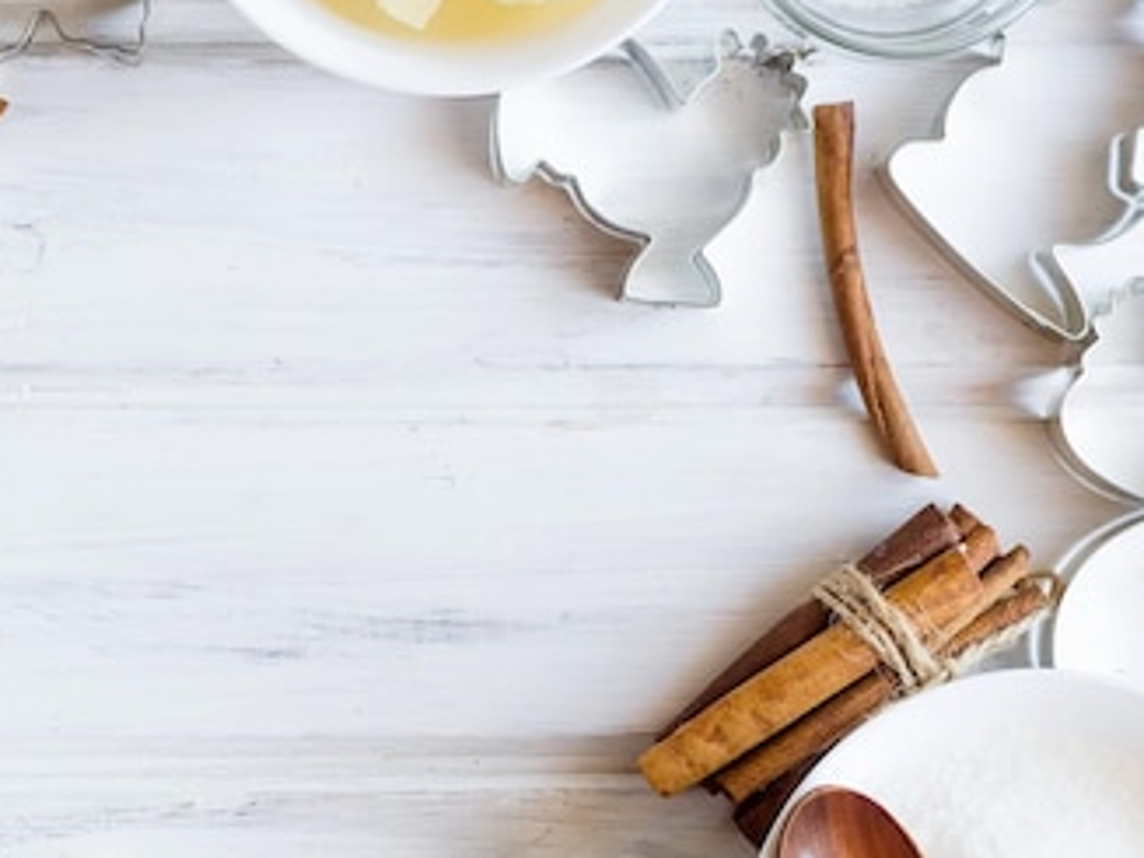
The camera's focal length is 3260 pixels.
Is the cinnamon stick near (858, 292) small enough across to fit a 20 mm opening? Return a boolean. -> True
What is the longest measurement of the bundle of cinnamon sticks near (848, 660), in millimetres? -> 87
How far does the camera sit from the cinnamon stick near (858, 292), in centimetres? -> 65.9
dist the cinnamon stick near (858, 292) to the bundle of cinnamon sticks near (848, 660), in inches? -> 3.0
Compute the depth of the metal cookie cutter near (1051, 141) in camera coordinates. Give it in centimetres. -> 66.8
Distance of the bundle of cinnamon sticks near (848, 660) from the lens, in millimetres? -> 645
